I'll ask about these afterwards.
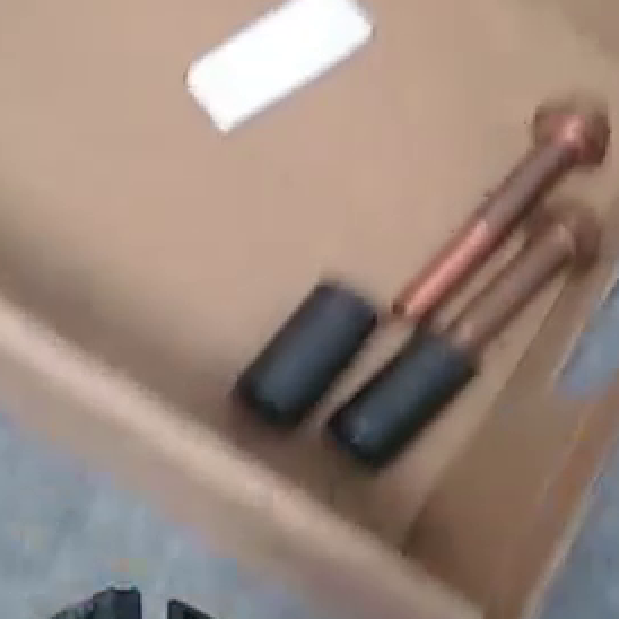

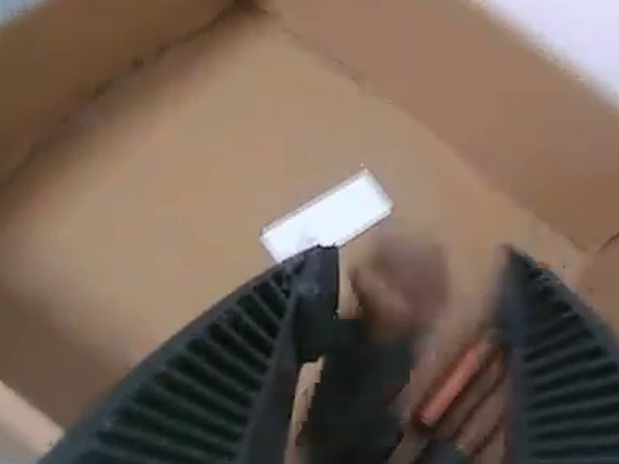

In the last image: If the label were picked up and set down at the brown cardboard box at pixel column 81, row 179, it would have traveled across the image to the left.
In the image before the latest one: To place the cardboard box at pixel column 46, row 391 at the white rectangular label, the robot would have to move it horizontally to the right in the image.
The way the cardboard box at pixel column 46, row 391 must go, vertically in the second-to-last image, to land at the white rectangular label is up.
